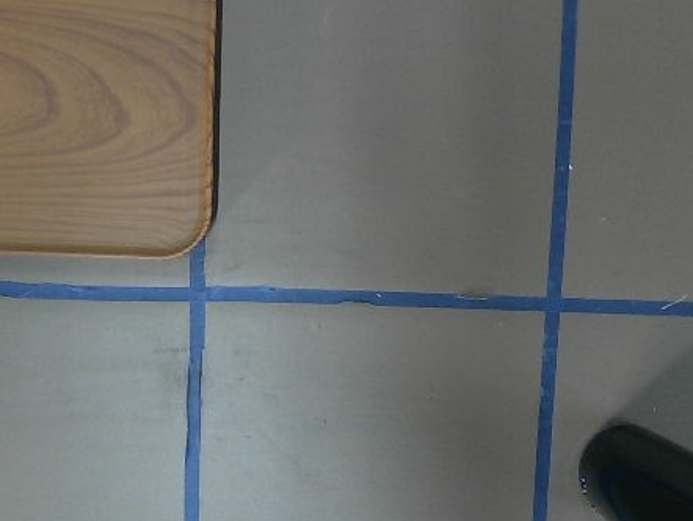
[request] The tray located at (2, 80) is how far from the camera, in m?
[reply] 0.477 metres
[request] Tell me how far into the scene pixel (223, 424) sits, measured from the camera. (in m)
[reply] 0.493 metres
[request] Please estimate how far pixel (627, 452) lies from the tray located at (2, 80). (in m)
[reply] 0.474 metres
